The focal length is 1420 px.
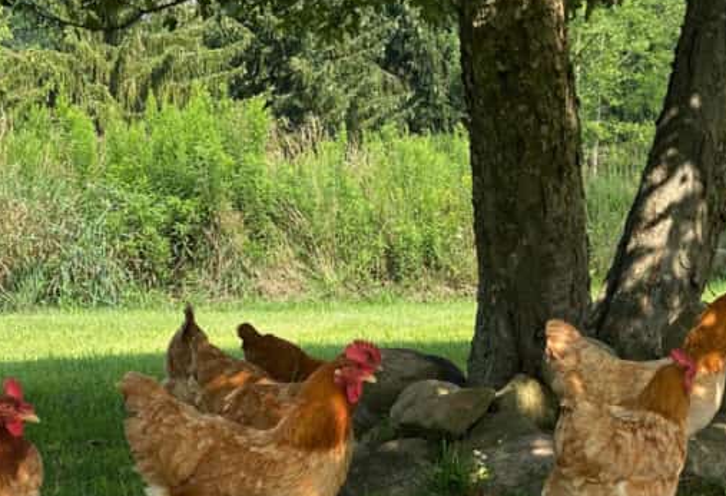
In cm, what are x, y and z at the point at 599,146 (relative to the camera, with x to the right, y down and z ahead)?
(668, -285, 4039)

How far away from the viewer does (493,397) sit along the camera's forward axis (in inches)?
295

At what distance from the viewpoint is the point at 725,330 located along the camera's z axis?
690cm

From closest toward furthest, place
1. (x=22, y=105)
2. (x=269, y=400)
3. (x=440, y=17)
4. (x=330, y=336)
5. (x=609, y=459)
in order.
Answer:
(x=609, y=459)
(x=269, y=400)
(x=440, y=17)
(x=330, y=336)
(x=22, y=105)

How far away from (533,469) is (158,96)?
3276cm

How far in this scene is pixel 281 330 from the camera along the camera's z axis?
16.0 metres

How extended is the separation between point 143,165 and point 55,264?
2.39 metres

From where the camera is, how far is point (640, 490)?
17.5 feet

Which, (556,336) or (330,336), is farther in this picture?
(330,336)

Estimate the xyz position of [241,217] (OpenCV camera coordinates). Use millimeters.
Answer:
(-1762, -444, 20529)

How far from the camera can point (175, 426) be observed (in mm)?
5295

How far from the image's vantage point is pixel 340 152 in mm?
21608

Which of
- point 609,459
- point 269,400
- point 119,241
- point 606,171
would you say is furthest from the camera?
point 606,171

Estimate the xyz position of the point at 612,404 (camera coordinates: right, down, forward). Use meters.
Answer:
(1.14, 0.72, 6.51)

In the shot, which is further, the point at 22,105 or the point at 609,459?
the point at 22,105

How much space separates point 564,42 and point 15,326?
10779 mm

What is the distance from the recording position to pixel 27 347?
14760 millimetres

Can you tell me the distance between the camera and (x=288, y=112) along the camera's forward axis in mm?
40237

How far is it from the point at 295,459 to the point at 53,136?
1758 centimetres

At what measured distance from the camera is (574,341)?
6.88 meters

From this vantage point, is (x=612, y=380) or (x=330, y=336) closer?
(x=612, y=380)

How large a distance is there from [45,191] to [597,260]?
8.41 metres

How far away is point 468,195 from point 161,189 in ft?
15.1
